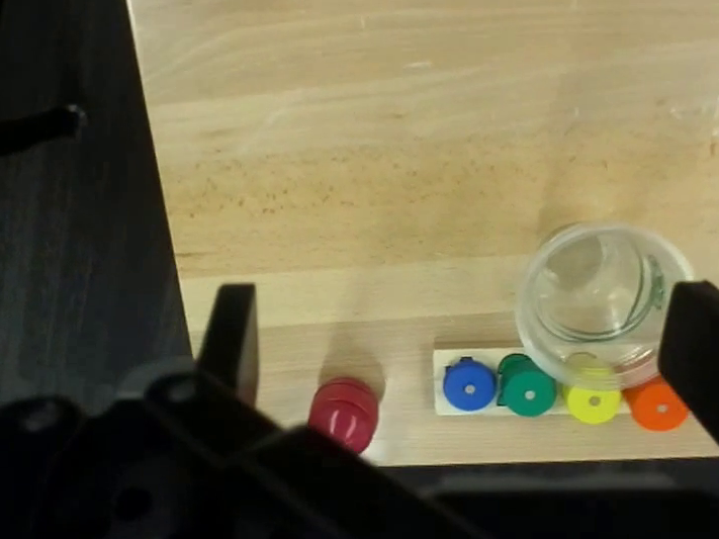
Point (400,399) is 0.0 cm above the tabletop.
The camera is 51.6 cm above the tabletop.
